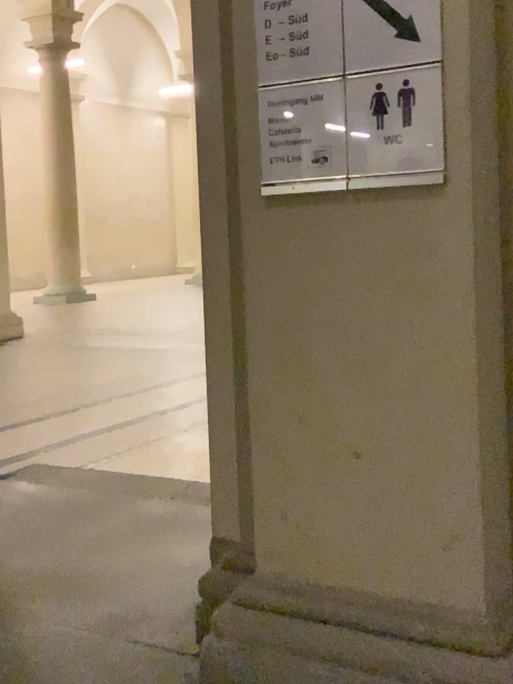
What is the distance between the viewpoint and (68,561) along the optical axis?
3132mm

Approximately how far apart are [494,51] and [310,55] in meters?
0.39

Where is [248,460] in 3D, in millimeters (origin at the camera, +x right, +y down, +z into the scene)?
(-18, 273, 2199)

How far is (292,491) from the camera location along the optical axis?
2127 millimetres

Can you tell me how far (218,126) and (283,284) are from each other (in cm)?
60

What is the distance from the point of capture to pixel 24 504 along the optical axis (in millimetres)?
3779

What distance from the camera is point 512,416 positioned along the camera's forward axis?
6.63 ft

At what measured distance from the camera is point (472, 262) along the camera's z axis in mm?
1852

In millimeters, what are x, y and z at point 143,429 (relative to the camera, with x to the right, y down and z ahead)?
(-584, 448, 4880)

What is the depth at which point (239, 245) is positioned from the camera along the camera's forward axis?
2.32 m

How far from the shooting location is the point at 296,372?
2085 mm

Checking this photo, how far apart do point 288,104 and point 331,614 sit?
43.6 inches

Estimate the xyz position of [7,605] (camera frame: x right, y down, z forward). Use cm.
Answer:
(-73, 76, 280)

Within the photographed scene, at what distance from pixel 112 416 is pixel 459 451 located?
3.36 metres

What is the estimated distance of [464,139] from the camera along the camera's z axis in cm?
183

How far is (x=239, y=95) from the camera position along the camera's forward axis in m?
2.39
